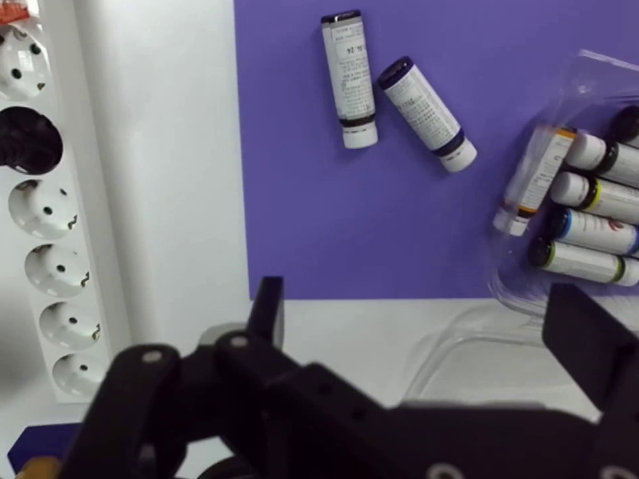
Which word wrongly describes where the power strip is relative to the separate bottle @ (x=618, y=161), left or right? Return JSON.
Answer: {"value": "right"}
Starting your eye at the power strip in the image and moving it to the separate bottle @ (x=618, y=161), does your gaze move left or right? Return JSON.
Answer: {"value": "right"}
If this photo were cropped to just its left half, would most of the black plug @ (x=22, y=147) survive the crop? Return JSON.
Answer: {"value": "yes"}
